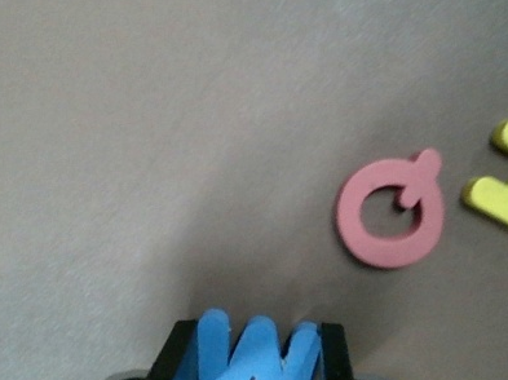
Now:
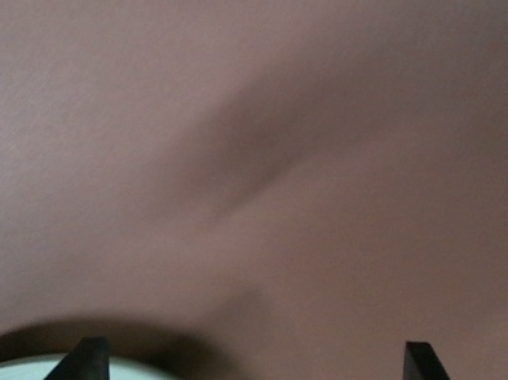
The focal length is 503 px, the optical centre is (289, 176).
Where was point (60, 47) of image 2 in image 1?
out of view
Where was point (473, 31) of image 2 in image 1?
out of view
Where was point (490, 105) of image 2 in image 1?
out of view
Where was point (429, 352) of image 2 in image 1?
on the gripper
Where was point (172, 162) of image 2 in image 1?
out of view
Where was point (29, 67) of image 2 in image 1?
out of view
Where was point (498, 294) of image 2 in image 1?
out of view
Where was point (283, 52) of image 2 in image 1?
out of view
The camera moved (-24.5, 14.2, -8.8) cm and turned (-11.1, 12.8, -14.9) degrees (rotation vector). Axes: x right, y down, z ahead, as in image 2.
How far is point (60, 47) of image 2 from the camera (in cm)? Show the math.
Match in image 1: out of view, so can't triangulate
Depth: about 21.0 cm
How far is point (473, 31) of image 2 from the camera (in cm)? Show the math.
Match in image 1: out of view, so can't triangulate
Depth: about 24.2 cm
